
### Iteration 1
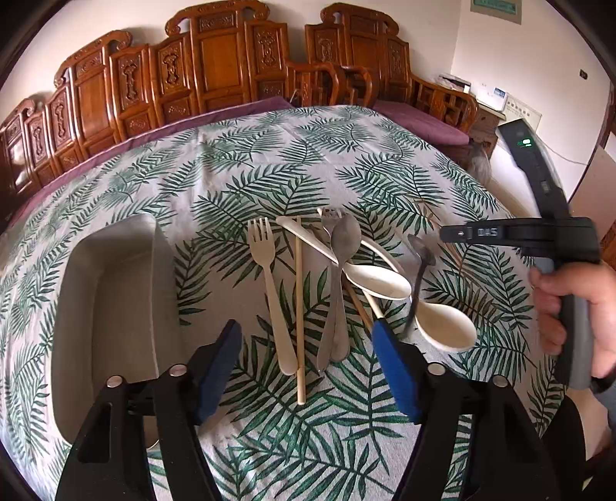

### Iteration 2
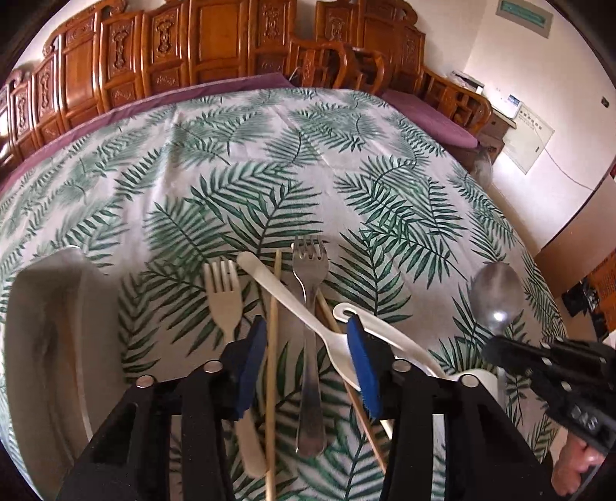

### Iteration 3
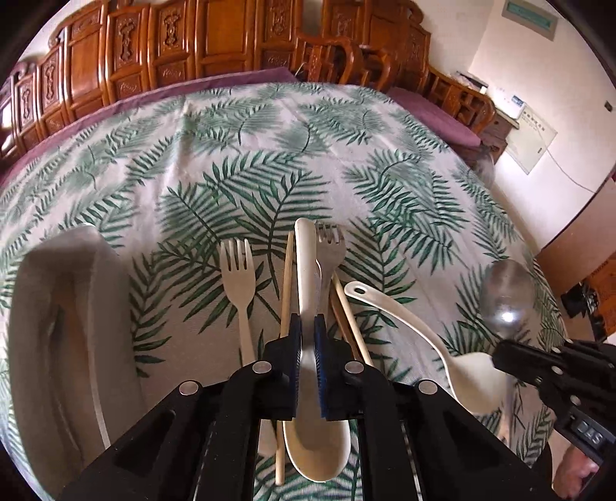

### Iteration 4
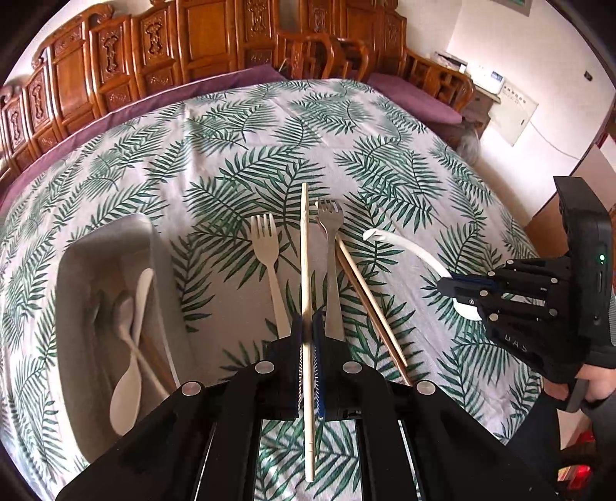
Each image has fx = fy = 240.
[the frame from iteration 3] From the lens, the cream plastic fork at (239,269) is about 0.17 m away.
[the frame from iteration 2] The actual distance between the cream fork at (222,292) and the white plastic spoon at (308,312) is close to 0.06 m.
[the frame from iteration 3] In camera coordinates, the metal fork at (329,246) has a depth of 0.19 m.
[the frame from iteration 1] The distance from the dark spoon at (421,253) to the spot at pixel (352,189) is 0.13 m.
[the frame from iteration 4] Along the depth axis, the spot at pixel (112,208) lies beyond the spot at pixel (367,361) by 0.05 m.
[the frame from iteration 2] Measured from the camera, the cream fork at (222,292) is 0.16 m away.
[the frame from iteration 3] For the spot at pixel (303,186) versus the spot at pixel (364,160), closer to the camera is the spot at pixel (303,186).
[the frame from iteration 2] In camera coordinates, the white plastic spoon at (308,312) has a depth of 0.16 m.
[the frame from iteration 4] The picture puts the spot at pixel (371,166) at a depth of 0.31 m.
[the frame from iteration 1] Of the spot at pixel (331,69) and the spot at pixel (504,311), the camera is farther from the spot at pixel (331,69).
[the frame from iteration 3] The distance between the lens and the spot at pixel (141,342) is 0.14 m.
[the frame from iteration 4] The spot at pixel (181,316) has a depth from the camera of 0.18 m.
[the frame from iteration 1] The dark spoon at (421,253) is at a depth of 0.24 m.
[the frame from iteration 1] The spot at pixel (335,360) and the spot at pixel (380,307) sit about 0.06 m from each other.
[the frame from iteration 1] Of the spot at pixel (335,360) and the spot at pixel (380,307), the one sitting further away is the spot at pixel (380,307).
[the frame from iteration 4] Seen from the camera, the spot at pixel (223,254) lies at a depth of 0.22 m.
